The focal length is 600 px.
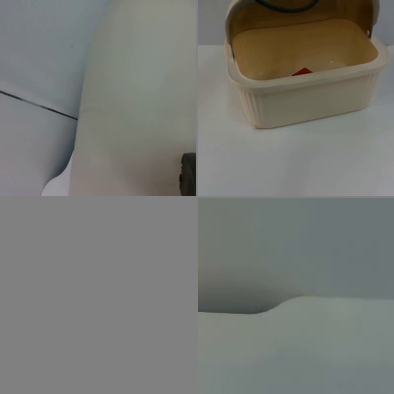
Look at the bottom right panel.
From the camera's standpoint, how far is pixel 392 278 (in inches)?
25.37

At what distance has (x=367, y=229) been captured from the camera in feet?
1.933

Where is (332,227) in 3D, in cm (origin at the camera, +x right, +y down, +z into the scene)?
(3.5, -6.6, 59.0)

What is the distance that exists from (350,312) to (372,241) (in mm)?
97

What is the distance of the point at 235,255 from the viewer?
63.4cm

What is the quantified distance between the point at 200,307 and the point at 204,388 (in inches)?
5.35

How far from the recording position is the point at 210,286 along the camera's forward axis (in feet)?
2.220

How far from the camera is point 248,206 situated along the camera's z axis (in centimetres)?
57.7

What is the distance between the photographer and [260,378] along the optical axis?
0.608 m

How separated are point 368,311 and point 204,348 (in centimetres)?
18.4

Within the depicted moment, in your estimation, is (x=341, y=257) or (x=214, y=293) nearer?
(x=341, y=257)

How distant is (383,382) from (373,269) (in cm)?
11.9

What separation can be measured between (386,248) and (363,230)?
0.116ft

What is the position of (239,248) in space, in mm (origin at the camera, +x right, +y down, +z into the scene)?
(-58, -49, 624)

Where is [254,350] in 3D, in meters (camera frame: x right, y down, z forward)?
(-0.044, 0.057, 0.633)

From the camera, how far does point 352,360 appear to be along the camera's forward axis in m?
0.621

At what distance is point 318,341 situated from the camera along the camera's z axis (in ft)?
2.095

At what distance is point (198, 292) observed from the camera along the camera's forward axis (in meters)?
0.688

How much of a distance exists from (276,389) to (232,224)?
0.170 m
